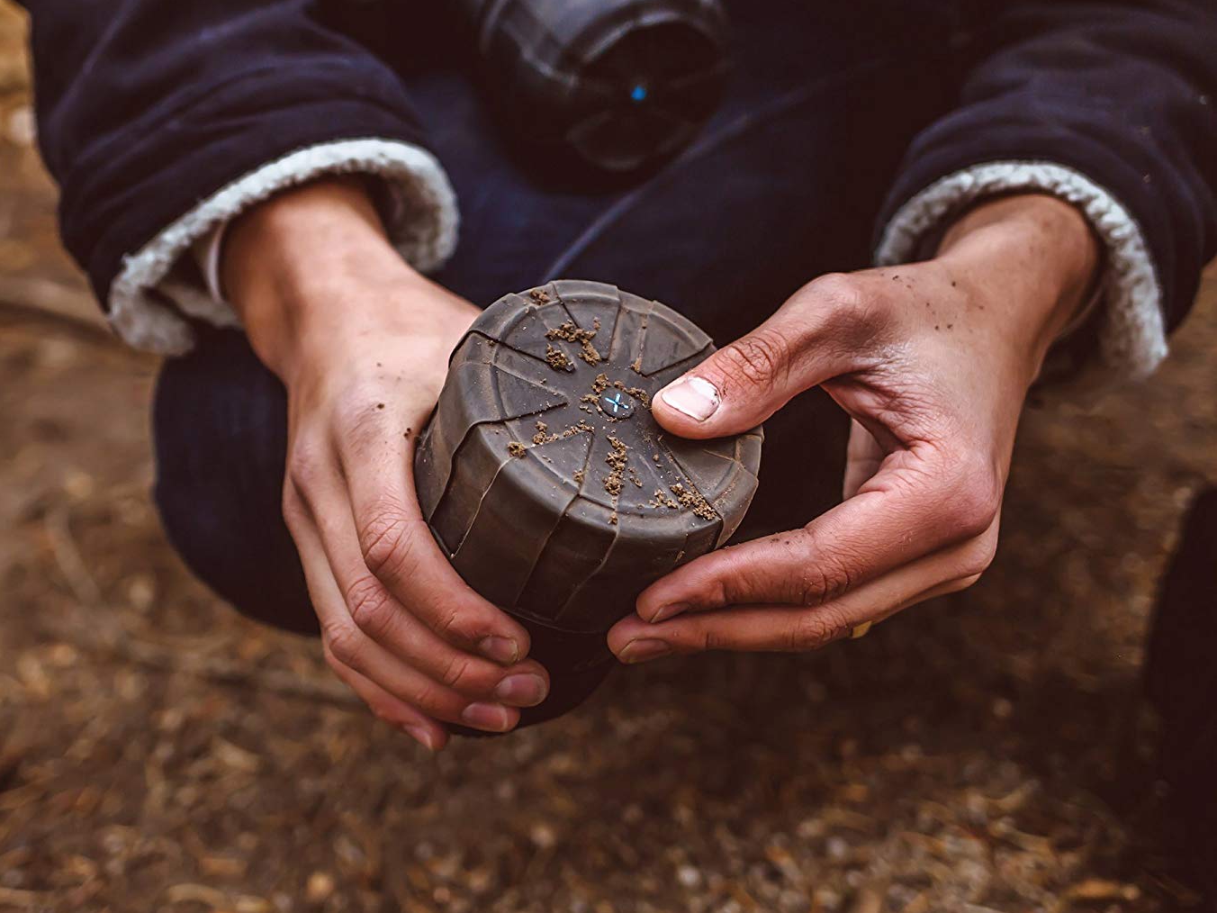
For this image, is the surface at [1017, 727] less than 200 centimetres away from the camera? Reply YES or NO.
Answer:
YES.
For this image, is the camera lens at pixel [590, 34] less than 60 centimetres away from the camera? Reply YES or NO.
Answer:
NO.
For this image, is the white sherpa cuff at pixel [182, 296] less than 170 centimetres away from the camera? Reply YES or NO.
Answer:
YES.
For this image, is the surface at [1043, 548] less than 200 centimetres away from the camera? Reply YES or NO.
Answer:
YES.
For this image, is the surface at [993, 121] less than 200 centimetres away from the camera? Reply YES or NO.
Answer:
YES.
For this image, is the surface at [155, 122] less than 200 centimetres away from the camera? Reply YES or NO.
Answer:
YES.
